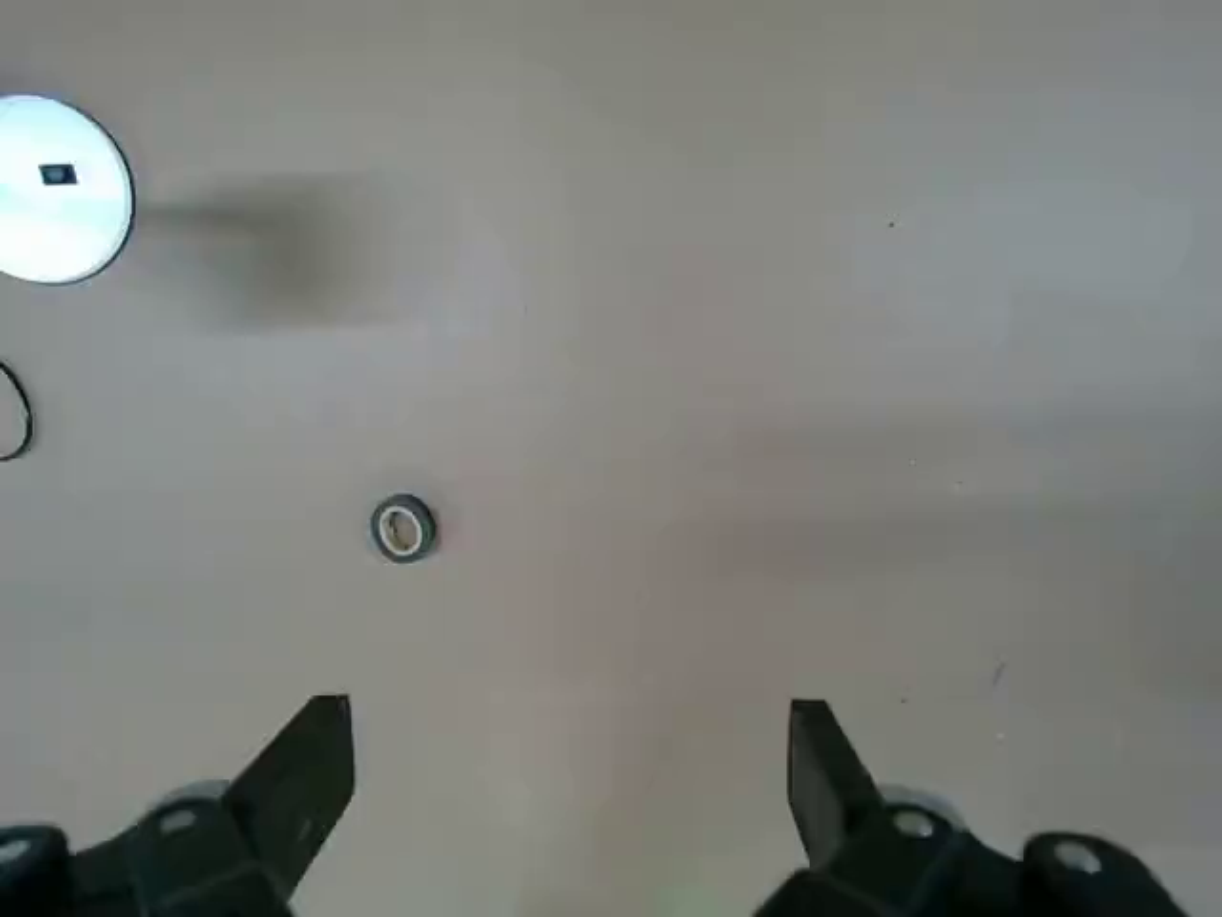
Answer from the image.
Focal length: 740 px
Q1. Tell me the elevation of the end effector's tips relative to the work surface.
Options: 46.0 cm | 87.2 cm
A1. 46.0 cm

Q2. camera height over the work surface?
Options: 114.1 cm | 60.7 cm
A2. 60.7 cm

